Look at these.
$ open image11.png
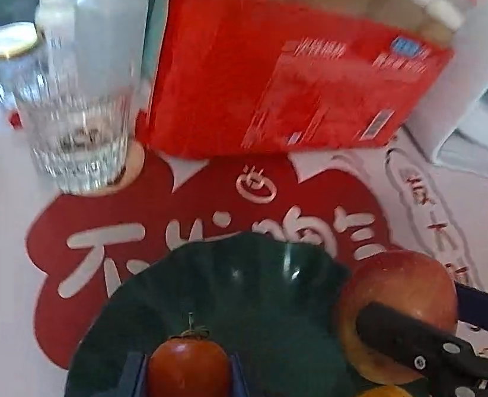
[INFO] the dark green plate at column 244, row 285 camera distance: 224 mm
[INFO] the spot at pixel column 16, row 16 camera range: 275 mm
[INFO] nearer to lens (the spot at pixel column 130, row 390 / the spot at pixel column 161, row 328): the spot at pixel column 130, row 390
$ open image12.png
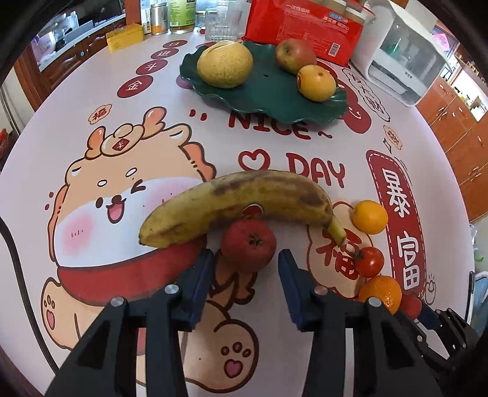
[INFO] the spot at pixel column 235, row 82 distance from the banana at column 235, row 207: 160 mm
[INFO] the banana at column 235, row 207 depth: 114 mm
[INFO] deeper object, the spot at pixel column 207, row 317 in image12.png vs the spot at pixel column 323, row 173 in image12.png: the spot at pixel column 323, row 173 in image12.png
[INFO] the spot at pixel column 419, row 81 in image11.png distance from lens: 311 mm
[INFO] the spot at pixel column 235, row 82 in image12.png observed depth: 183 mm
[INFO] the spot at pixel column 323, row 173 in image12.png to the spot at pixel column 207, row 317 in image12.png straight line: 164 mm
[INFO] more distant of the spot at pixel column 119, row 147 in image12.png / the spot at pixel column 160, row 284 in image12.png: the spot at pixel column 119, row 147 in image12.png
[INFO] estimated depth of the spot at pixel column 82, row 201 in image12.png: 126 mm
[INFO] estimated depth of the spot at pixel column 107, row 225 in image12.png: 124 mm
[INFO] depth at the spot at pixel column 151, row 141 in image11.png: 288 mm
